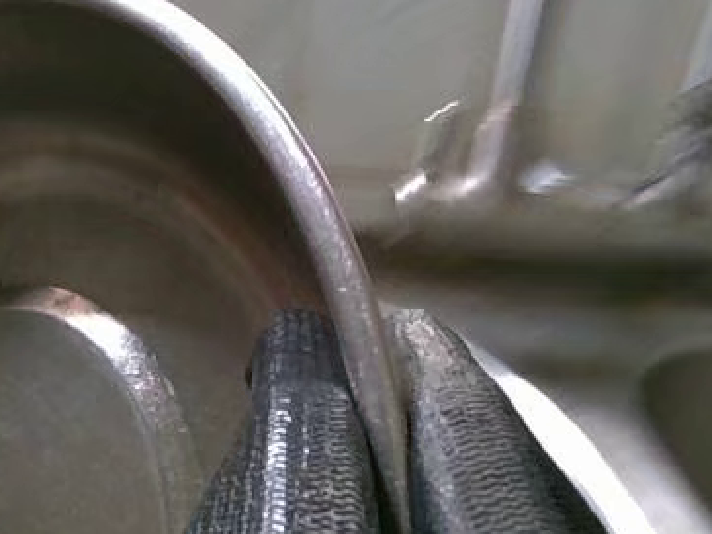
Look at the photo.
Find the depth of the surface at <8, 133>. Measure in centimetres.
15
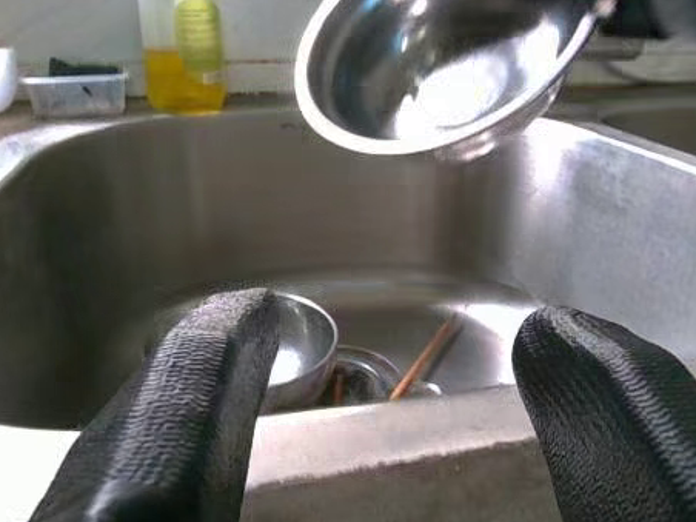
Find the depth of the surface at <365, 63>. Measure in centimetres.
30
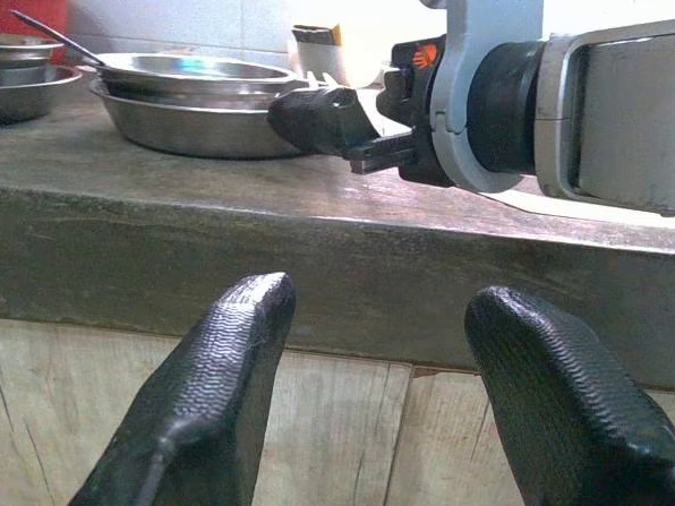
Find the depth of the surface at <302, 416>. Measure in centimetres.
30
